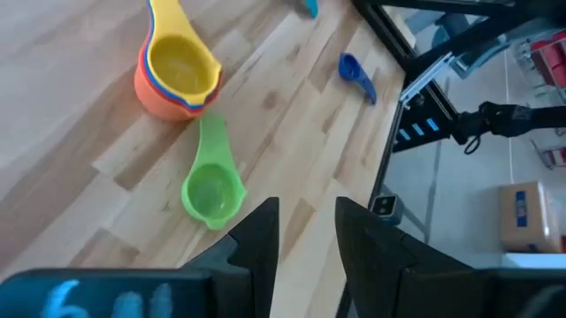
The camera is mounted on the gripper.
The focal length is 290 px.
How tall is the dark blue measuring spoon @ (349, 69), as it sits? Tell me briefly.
The dark blue measuring spoon @ (349, 69) stands 2.2 cm high.
